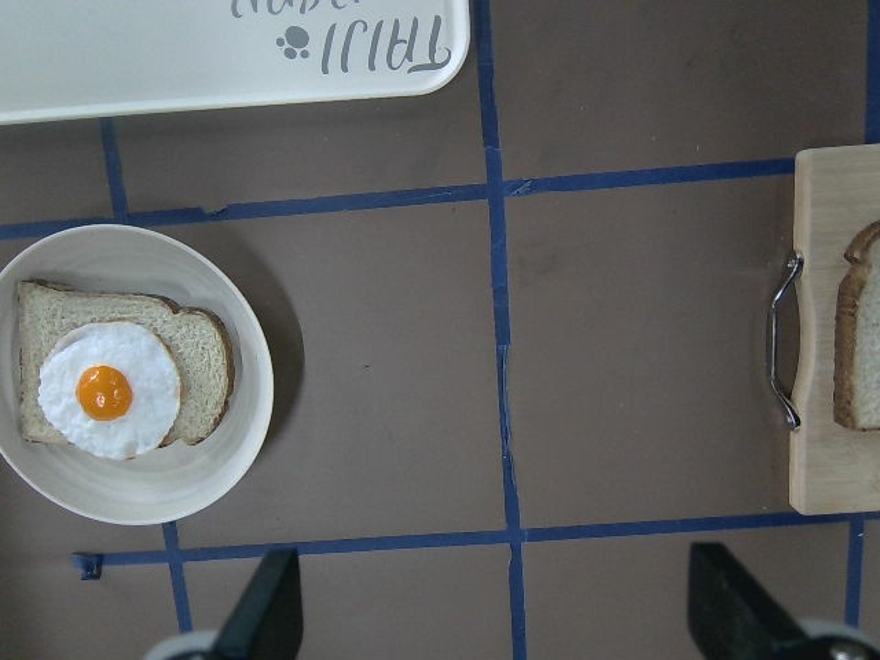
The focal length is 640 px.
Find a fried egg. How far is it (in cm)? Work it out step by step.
Pixel: (107, 392)
Edge pixels: (39, 390), (179, 390)
Size in the image = 179 - 39 = 140 px
Actual size ≈ 9.0 cm
Distance from the camera = focal length * actual size / size in the image = 640 * 9.0 / 140 = 41.1 cm
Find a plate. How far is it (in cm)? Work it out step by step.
Pixel: (167, 484)
Edge pixels: (136, 228), (136, 524)
Size in the image = 524 - 228 = 296 px
Actual size ≈ 19.8 cm
Distance from the camera = focal length * actual size / size in the image = 640 * 19.8 / 296 = 42.8 cm
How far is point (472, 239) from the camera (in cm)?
41.5
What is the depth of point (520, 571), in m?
0.454
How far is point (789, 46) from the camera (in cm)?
38.8
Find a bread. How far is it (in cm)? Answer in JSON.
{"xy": [194, 336], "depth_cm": 41.4}
